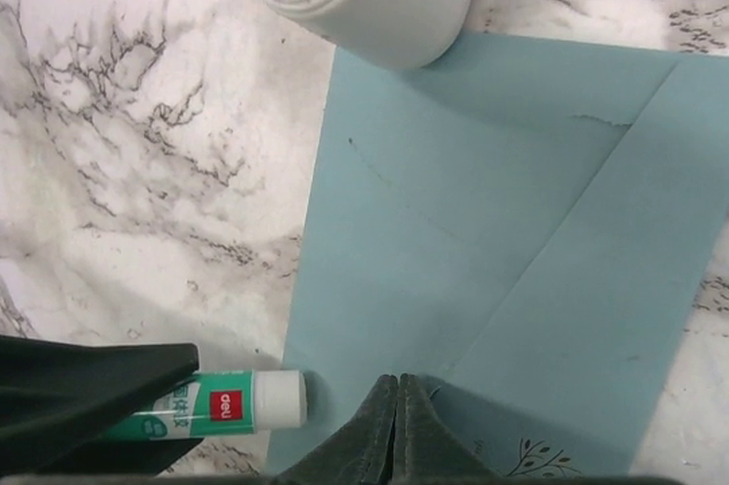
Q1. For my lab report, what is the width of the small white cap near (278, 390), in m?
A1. 0.015 m

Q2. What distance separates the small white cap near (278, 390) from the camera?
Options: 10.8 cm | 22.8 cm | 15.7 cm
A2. 15.7 cm

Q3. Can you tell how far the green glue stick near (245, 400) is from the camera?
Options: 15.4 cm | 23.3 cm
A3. 15.4 cm

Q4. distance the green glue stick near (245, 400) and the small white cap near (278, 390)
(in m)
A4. 0.010 m

